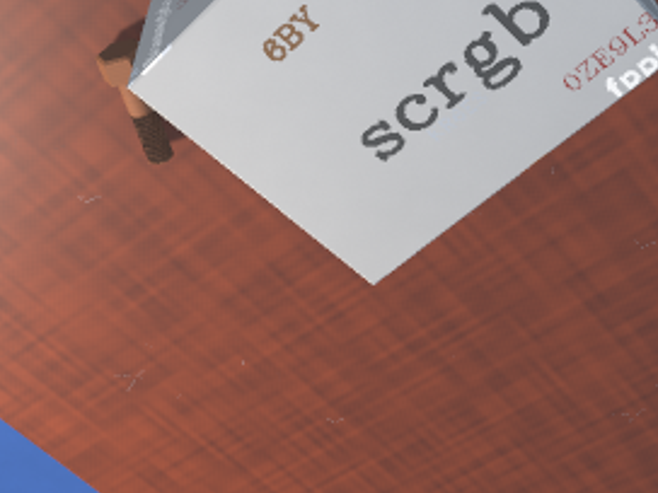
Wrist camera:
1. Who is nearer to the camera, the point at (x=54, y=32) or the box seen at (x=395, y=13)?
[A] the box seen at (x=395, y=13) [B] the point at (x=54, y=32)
[A]
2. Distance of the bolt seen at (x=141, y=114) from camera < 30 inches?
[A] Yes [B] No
[A]
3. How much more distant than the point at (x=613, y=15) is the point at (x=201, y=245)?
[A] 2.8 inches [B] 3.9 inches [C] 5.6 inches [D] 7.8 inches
[C]
